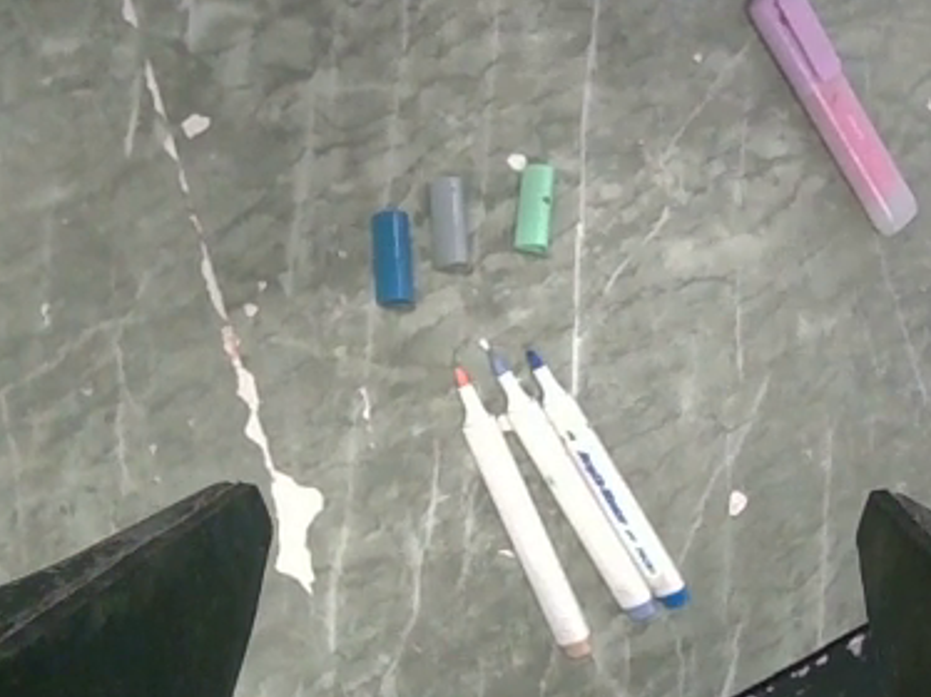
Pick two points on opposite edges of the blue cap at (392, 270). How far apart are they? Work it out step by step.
Actual size ≈ 3.4 cm
Opposite edges: (389, 207), (395, 307)
Size in pixels = √((395 − 389)² + (307 − 207)²) = 100 px
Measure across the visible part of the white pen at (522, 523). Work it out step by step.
Actual size ≈ 11.0 cm
Opposite edges: (456, 372), (580, 655)
Size in pixels = √((580 − 456)² + (655 − 372)²) = 309 px
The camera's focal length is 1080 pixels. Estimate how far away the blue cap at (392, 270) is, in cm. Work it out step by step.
Distance from the camera = focal length × actual size ÷ size in pixels = 1080 × 3.4 ÷ 100 = 36.7 cm
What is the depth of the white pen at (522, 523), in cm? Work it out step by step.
Distance from the camera = focal length × actual size ÷ size in pixels = 1080 × 11.0 ÷ 309 = 38.4 cm
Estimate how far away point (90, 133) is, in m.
0.322
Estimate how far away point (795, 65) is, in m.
0.452
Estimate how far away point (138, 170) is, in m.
0.328
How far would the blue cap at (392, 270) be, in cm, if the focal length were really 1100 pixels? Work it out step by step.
Distance from the camera = focal length × actual size ÷ size in pixels = 1100 × 3.4 ÷ 100 = 37.4 cm
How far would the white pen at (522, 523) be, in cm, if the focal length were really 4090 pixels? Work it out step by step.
Distance from the camera = focal length × actual size ÷ size in pixels = 4090 × 11.0 ÷ 309 = 145.6 cm
